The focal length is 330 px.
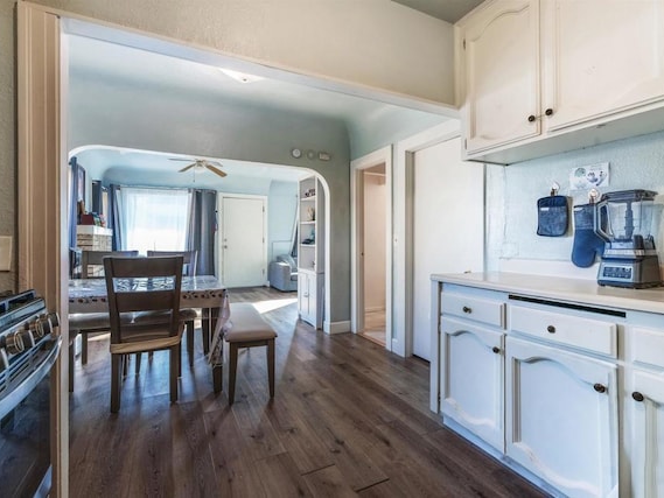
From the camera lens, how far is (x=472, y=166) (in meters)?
2.53

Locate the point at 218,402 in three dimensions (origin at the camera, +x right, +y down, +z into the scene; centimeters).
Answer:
(-75, 103, 224)

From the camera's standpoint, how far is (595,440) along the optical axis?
4.05 ft

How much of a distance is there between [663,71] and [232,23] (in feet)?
5.55

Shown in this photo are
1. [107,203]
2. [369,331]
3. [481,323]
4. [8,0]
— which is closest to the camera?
[8,0]

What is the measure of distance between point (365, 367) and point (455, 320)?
1.26 metres

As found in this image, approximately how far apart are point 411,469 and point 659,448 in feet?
3.10

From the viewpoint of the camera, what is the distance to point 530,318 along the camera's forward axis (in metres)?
1.45

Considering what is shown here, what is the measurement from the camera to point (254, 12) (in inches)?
58.8

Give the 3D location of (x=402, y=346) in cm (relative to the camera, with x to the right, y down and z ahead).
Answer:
(66, 92, 314)

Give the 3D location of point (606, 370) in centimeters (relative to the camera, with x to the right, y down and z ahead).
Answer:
(98, 44, 119)

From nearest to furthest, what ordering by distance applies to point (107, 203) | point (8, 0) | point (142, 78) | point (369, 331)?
point (8, 0) → point (142, 78) → point (369, 331) → point (107, 203)

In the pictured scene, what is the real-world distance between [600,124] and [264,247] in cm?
677

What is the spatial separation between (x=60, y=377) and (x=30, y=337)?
508mm

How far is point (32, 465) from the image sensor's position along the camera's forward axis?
91cm

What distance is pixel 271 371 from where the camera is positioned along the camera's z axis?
2305 millimetres

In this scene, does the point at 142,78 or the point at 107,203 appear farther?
the point at 107,203

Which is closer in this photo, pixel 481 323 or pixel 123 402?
pixel 481 323

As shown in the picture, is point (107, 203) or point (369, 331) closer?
point (369, 331)

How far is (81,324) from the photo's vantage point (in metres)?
2.40

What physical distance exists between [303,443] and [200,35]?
79.4 inches

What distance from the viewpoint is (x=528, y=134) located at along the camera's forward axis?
1678 mm

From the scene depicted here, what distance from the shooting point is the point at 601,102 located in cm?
139
